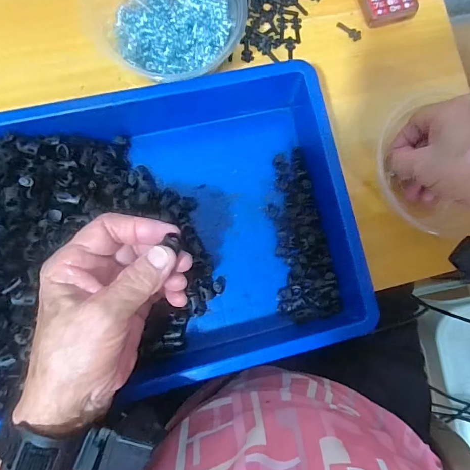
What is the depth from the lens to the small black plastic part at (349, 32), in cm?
40.8
